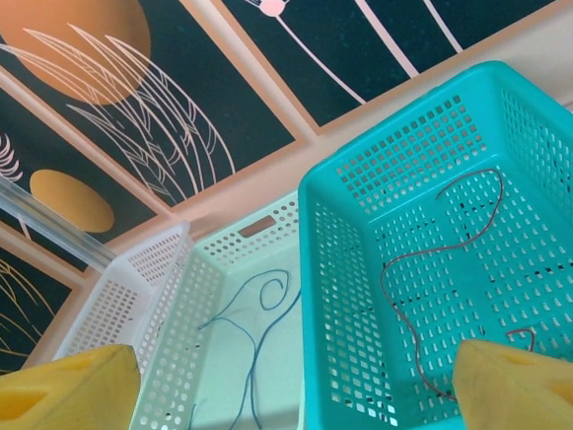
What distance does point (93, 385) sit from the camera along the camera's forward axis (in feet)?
0.24

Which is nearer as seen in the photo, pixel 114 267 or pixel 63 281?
pixel 114 267

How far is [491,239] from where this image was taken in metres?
0.40

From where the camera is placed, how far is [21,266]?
77.8cm

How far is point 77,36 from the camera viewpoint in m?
0.53

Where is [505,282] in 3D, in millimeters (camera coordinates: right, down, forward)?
(202, 62, 356)

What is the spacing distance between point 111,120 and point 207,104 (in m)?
0.17

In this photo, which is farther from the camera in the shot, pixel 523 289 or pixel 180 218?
pixel 180 218

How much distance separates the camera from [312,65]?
495 millimetres

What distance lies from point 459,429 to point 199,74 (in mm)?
496

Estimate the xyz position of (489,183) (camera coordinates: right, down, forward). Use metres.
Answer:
(0.232, -0.035, 0.442)

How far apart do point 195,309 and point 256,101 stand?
0.32 m

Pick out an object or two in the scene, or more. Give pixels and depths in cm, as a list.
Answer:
- teal basket [326,304]: 36.4 cm

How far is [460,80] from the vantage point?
0.42 metres

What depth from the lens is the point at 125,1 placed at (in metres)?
0.48

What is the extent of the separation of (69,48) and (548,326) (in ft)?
2.13

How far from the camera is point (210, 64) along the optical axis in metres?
0.52

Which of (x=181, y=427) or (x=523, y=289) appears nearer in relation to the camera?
(x=523, y=289)
